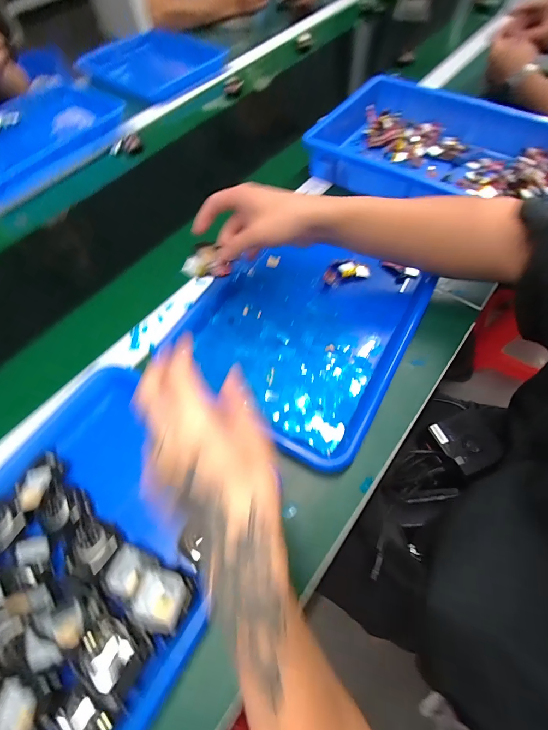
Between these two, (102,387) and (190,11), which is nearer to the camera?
(102,387)

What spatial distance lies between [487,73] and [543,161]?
12.35 inches

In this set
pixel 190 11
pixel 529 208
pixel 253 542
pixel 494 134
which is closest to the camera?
pixel 253 542

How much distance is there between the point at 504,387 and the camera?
990mm

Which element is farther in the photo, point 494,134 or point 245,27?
point 245,27

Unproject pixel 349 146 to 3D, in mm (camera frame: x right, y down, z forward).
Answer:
(135, -394, 570)

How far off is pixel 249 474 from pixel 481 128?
0.661 metres

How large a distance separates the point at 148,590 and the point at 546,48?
1.040 meters

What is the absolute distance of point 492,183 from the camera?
476 millimetres

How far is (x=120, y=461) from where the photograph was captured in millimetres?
327

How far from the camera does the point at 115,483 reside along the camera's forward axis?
12.49 inches

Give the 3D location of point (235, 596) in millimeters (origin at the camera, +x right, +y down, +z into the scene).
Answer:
(-21, 126, 172)

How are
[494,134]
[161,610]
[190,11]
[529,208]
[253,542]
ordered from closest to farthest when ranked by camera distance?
[253,542] → [161,610] → [529,208] → [494,134] → [190,11]

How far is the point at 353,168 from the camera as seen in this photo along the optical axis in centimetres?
47.3

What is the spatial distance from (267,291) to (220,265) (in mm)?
86

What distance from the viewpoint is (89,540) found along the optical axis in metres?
0.281

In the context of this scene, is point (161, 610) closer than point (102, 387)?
Yes

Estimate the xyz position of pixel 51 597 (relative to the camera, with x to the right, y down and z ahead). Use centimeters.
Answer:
(-18.7, 19.5, 26.5)

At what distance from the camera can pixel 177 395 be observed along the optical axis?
202 mm

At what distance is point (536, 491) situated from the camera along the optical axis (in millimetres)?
290

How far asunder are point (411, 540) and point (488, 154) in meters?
0.607

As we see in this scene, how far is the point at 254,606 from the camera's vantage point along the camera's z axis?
17.3 cm

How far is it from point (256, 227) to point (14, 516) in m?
0.362
